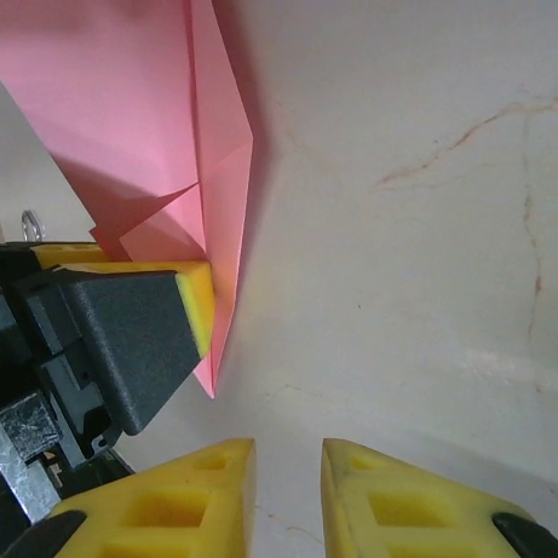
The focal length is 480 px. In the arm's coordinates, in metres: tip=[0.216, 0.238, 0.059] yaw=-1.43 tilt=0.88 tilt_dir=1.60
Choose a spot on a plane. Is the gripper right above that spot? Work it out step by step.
Plane: at (141, 109)
Going straight down, the gripper lands at: (435, 376)
Offset right in the picture ≈ -0.107 m
Offset up in the picture ≈ 0.064 m
Picture right, in the arm's axes = (cos(yaw), sin(yaw)) = (cos(-1.43), sin(-1.43)) = (0.140, -0.990)
Picture up, in the arm's axes = (-sin(yaw), cos(yaw)) = (0.990, 0.140)
Move = offset right × picture right + offset up × picture up = -0.107 × (0.140, -0.990) + 0.064 × (0.990, 0.140) = (0.048, 0.115) m
Goal = tip + move = (0.216, 0.238) + (0.048, 0.115) = (0.264, 0.353) m
Distance to move = √(0.048² + 0.115²) = 0.125 m
Lined up (within 0.02 m)? 0.125 ≥ 0.02, so no
